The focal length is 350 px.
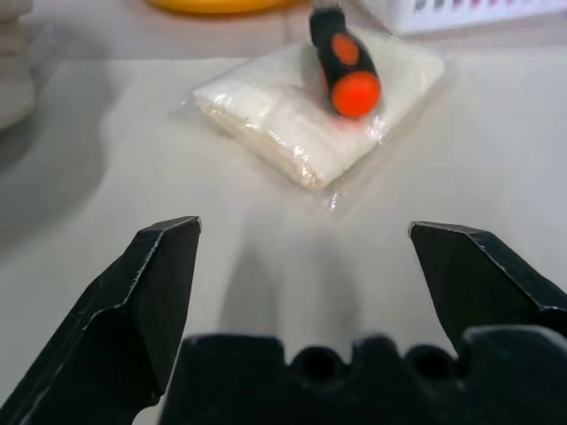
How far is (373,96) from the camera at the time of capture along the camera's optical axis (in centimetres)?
16.0

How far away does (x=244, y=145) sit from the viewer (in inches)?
6.75

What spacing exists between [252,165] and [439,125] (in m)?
0.099

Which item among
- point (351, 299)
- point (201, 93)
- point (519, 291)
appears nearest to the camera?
point (519, 291)

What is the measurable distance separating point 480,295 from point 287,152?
0.322 feet

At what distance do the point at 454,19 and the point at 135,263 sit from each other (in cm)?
25.9

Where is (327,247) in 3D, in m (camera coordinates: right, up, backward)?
(0.018, -0.014, -0.137)

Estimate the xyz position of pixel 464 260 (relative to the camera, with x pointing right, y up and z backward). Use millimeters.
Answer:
(40, -11, -76)

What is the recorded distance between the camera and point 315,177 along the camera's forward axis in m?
0.153

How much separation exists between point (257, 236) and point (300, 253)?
0.019 meters

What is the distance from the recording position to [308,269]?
0.430ft

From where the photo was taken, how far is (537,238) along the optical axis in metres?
0.135

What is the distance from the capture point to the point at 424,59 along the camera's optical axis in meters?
0.199

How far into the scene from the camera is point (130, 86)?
8.28 inches

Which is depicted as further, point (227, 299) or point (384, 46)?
point (384, 46)

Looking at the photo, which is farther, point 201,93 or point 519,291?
point 201,93

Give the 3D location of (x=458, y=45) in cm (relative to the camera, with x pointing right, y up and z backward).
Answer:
(12.0, 11.3, -23.3)

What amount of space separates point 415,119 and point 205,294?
0.446 feet

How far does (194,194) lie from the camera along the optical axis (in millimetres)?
155

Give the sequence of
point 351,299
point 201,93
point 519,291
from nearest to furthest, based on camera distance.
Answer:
1. point 519,291
2. point 351,299
3. point 201,93

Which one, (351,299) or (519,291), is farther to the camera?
(351,299)

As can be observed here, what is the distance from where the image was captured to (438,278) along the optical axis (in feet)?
0.287

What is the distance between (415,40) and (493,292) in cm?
21.8
